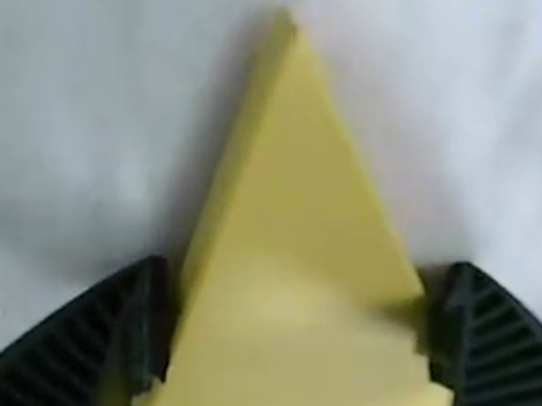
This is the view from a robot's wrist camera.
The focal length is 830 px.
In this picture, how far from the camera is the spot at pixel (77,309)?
About 4.2 inches.
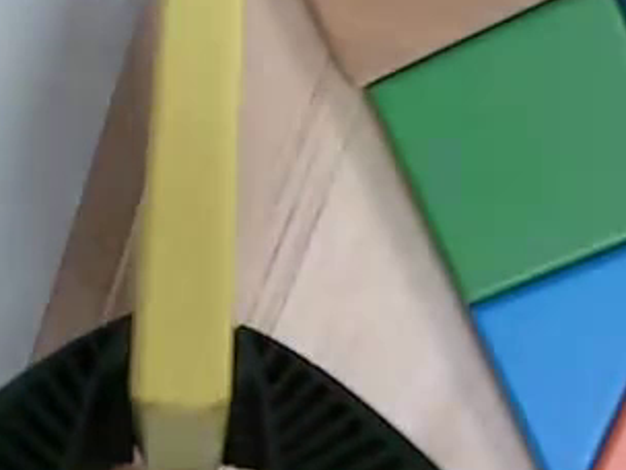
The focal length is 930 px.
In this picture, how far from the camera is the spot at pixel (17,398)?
About 4.1 inches.
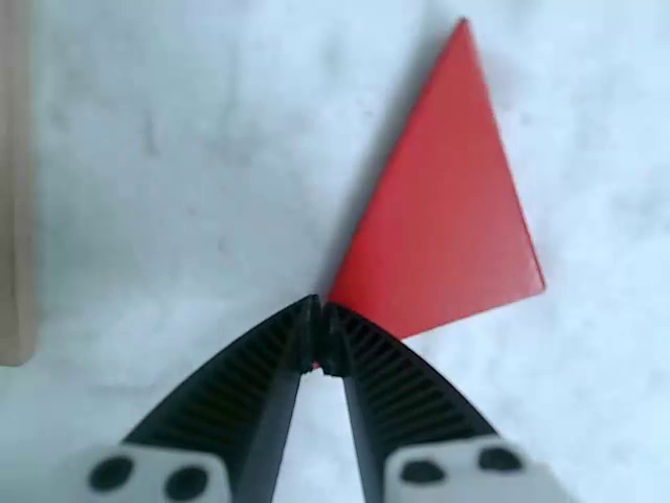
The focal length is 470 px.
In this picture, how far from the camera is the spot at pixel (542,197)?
About 5.1 inches.
